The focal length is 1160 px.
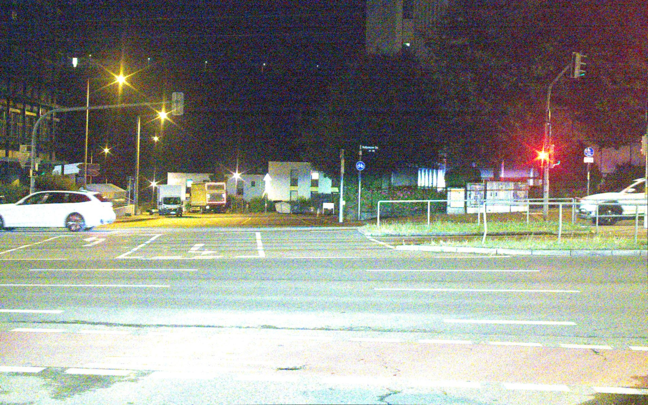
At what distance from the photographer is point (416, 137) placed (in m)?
57.9

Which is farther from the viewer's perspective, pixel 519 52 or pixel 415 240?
pixel 519 52

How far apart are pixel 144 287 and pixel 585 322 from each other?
662 cm

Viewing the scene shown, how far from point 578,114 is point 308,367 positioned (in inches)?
2126

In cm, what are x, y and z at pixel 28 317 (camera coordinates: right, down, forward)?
(-338, 136, 1334)

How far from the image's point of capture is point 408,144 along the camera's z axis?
58078mm

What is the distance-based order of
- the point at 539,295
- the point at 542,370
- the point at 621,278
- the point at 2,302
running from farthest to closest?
the point at 621,278
the point at 539,295
the point at 2,302
the point at 542,370

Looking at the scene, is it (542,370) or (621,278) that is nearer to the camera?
(542,370)

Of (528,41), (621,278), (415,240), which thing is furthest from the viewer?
(528,41)

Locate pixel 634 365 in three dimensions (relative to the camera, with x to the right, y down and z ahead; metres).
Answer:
(2.83, 1.50, 10.49)

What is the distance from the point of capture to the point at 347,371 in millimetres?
9828

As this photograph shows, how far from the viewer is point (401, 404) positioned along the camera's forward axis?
8.39 metres

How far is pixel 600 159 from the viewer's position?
51.8m

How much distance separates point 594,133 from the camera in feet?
203

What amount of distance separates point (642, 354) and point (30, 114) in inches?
2574

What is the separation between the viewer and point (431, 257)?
2350 centimetres

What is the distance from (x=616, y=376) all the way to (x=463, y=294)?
6.79 metres

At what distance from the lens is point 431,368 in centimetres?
1003

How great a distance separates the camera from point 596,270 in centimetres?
2034

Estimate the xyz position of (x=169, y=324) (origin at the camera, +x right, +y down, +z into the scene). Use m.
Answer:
(-1.69, 1.39, 12.82)

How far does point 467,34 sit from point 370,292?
38422mm

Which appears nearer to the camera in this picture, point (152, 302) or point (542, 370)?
point (542, 370)

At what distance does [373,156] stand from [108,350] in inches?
1904
